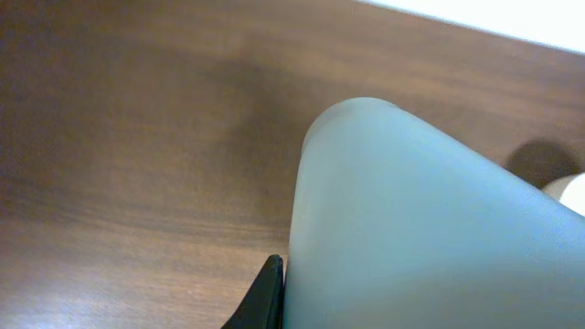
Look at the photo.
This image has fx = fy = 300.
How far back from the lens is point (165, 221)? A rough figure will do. 42cm
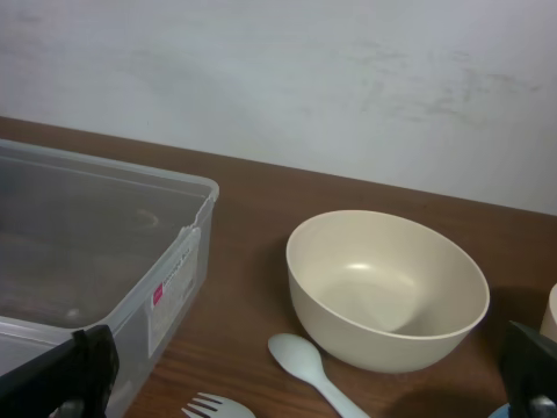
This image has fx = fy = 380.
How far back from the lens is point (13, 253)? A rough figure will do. 38cm
